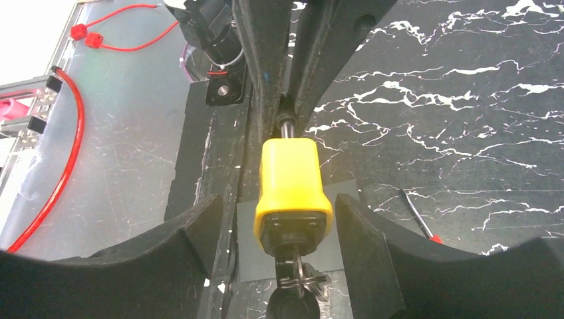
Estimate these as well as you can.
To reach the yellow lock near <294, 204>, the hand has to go right.
